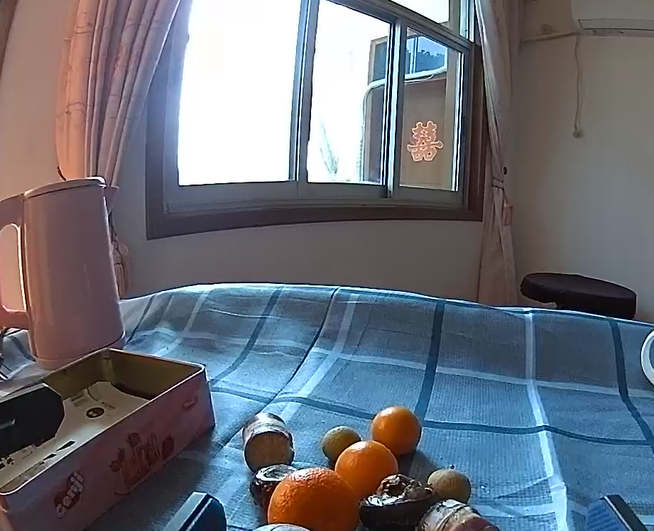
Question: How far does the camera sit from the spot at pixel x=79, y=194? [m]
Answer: 0.479 meters

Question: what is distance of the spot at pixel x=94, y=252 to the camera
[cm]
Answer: 50.8 centimeters

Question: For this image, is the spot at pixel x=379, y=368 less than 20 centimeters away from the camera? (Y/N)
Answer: N

